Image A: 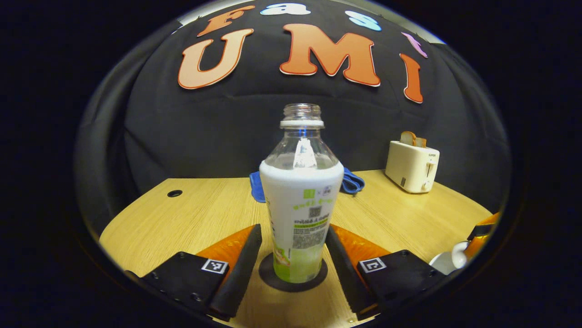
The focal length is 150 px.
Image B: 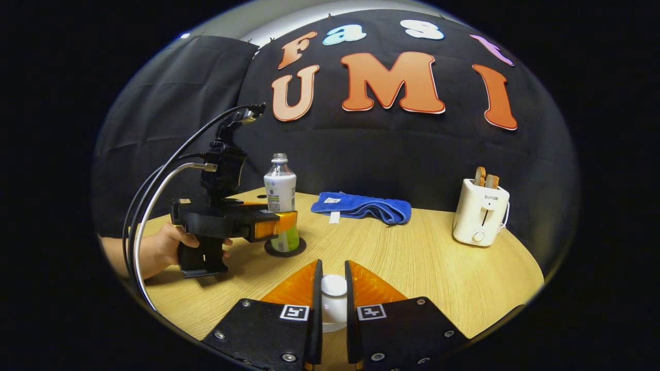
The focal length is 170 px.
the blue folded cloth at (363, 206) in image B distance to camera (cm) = 50.2
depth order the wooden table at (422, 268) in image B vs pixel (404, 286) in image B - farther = wooden table at (422, 268) in image B
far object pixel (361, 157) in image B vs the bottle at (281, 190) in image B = pixel (361, 157) in image B
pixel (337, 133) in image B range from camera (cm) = 58.8
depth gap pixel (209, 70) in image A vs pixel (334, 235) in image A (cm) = 18.4
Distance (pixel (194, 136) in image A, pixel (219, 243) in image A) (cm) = 42.7
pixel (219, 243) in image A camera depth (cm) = 9.9
